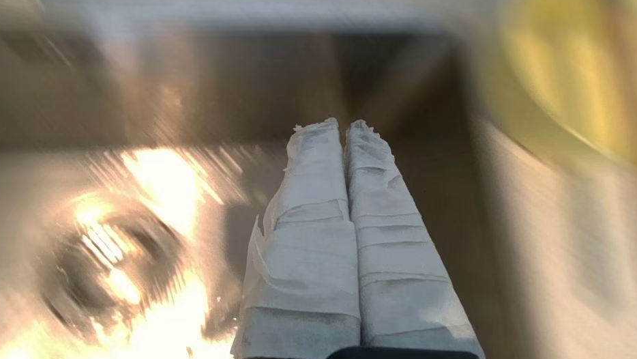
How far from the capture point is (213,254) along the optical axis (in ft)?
1.376

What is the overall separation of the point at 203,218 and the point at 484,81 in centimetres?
28.0

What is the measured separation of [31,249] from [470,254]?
370 millimetres

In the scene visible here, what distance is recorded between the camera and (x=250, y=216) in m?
0.438

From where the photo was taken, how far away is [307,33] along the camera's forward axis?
0.272 meters

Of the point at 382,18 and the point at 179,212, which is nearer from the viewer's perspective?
the point at 382,18

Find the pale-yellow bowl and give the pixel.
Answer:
[560,64]

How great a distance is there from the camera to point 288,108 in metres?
0.361

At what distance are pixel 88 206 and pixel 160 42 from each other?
0.217m

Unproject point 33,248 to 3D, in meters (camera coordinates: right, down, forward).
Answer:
(-0.258, 0.063, 0.385)

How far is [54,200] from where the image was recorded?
0.399m

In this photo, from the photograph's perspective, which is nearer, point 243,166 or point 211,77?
point 211,77

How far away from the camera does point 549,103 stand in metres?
0.257

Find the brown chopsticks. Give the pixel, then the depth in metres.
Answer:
(633, 71), 0.255 metres

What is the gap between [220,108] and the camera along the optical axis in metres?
0.350

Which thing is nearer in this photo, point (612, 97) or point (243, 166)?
point (612, 97)

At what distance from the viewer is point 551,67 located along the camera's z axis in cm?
26.0

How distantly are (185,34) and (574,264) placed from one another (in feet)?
0.865

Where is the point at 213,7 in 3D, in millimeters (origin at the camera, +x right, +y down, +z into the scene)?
(-63, -104, 257)
